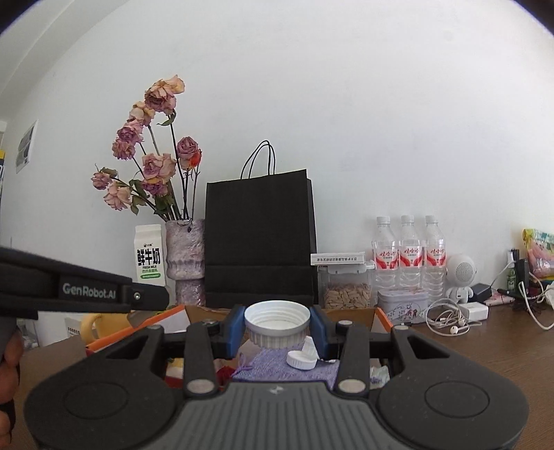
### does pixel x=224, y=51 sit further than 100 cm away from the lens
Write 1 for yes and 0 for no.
0

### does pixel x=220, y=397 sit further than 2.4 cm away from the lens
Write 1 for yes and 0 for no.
1

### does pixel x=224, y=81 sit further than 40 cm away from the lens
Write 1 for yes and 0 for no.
1

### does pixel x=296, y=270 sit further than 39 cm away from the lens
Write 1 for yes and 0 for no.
1

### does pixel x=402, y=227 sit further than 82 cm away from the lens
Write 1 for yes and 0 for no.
0

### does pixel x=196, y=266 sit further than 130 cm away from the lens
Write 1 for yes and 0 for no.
0

